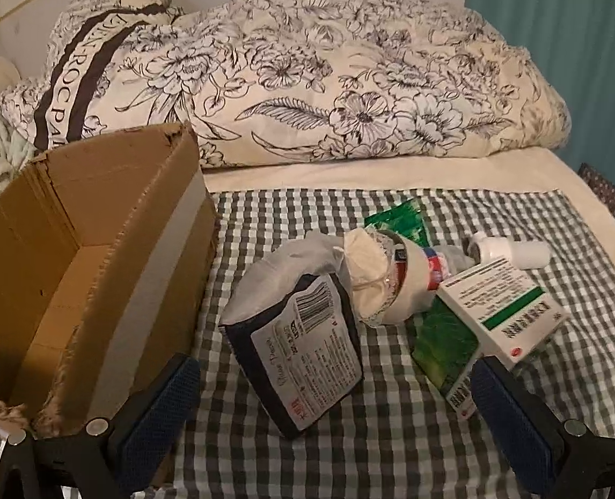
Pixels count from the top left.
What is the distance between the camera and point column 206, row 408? 23.1cm
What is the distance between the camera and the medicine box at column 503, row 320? 18.2cm
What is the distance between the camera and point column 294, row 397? 20.0cm
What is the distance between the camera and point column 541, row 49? 91.1cm
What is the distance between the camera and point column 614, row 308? 26.2cm
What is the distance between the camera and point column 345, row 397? 23.7cm
